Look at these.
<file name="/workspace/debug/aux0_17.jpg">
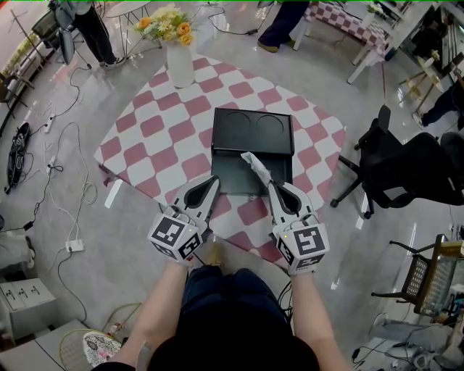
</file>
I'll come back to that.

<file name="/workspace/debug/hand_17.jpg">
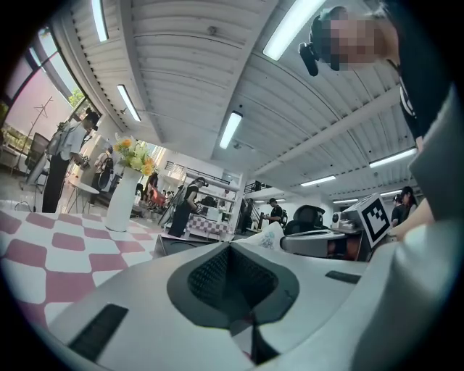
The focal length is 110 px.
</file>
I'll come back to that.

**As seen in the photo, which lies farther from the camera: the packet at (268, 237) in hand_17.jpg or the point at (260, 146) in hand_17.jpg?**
the point at (260, 146) in hand_17.jpg

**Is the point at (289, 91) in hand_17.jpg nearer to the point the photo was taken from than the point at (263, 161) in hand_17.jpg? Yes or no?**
yes

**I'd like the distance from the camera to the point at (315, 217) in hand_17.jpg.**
about 0.76 m

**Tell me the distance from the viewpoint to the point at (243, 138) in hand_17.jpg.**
about 2.83 m

